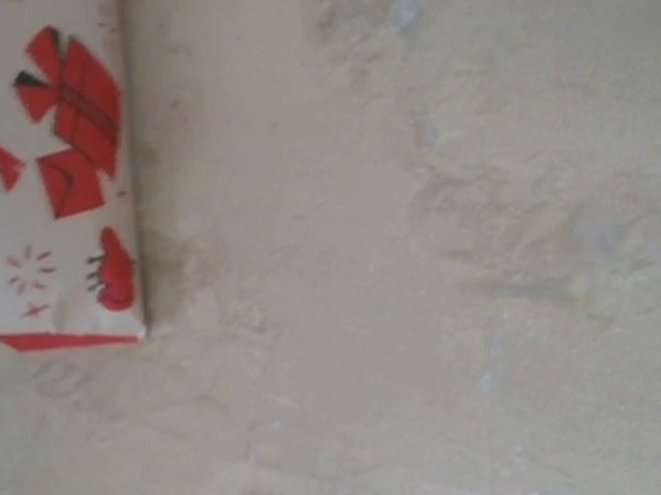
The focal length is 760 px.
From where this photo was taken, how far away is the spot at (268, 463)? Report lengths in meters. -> 0.308 meters
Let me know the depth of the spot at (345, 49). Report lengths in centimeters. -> 28.9 centimeters
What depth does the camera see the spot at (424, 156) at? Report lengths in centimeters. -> 26.8 centimeters
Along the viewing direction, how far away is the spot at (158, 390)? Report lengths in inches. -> 13.7 inches
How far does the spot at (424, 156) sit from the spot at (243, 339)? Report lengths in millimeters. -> 110 millimeters
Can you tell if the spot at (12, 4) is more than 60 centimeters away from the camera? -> no
